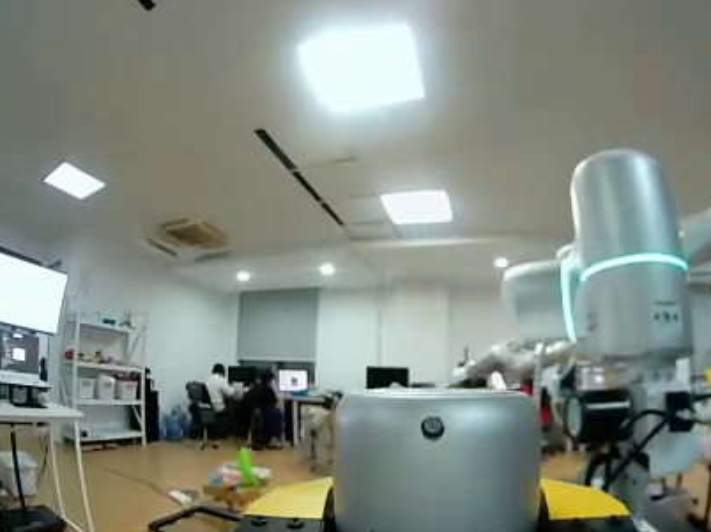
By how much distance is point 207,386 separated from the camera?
492.8 cm

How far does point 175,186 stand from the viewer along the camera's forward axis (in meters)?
3.191

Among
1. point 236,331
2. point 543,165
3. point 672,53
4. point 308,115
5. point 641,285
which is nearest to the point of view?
point 641,285

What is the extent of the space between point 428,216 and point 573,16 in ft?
8.196

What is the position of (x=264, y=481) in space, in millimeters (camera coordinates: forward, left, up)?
(2458, 777, -1573)

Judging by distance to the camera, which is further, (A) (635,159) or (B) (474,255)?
(B) (474,255)

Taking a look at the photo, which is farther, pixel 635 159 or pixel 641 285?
pixel 635 159

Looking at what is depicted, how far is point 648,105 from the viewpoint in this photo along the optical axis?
1.692 meters

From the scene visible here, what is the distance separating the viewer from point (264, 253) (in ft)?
15.567

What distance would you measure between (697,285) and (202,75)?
582.1 centimetres

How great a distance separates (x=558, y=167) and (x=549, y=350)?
181.9 cm

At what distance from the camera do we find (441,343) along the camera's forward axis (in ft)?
15.710

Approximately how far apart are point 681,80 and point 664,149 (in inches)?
30.57

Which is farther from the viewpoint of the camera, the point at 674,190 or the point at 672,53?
the point at 674,190

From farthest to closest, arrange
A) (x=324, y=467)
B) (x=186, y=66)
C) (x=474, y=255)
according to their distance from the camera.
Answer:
(x=474, y=255) → (x=324, y=467) → (x=186, y=66)

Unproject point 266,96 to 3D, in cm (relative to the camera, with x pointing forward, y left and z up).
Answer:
(218.1, 61.3, 108.0)

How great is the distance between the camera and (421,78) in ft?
6.532

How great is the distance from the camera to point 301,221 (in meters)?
3.976

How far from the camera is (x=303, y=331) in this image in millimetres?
5392

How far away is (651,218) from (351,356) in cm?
502.6

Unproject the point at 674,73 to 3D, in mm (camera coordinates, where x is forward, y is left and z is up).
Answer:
(1365, -1698, 1248)

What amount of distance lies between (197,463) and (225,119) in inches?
129.97

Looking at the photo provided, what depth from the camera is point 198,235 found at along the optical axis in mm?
4308
